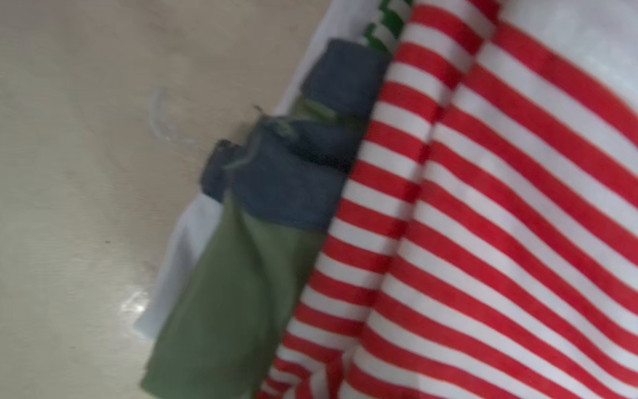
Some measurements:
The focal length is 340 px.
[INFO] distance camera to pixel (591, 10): 0.071 metres
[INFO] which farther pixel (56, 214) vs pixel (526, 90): Pixel (56, 214)
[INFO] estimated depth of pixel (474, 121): 0.081 metres
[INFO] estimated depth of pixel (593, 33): 0.072 metres
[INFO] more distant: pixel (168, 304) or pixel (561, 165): Pixel (168, 304)
